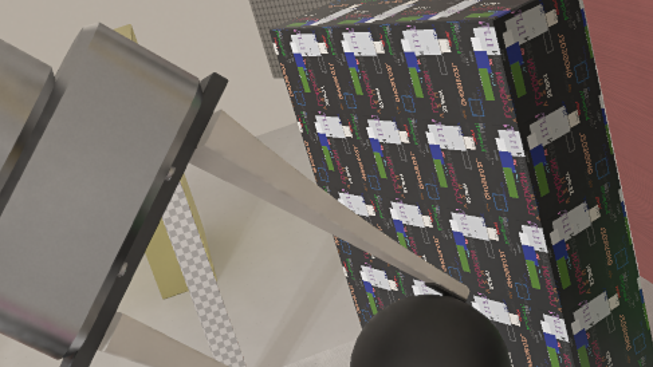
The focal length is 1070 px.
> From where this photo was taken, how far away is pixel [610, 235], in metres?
About 0.6 m
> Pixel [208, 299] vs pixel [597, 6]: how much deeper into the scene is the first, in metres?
About 0.6 m
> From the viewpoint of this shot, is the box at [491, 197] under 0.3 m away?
No
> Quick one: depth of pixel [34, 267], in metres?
About 0.3 m
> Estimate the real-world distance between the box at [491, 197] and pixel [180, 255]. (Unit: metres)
About 2.0 m
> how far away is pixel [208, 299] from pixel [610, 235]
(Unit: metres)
About 2.0 m
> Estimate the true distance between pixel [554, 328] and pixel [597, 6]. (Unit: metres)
About 1.5 m
